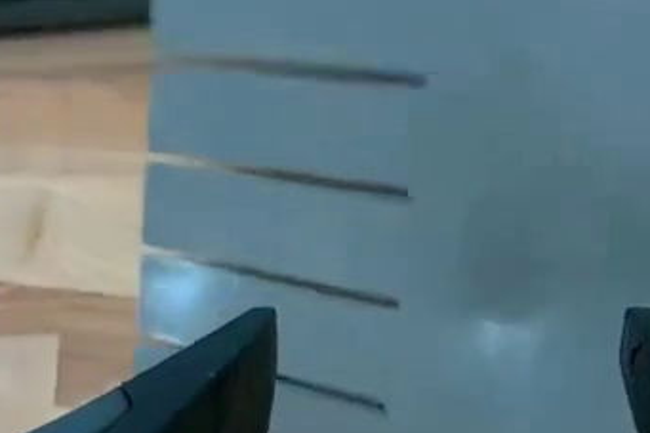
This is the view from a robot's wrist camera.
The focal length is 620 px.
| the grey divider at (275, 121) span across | 0.028 m |
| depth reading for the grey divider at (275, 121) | 0.192 m |
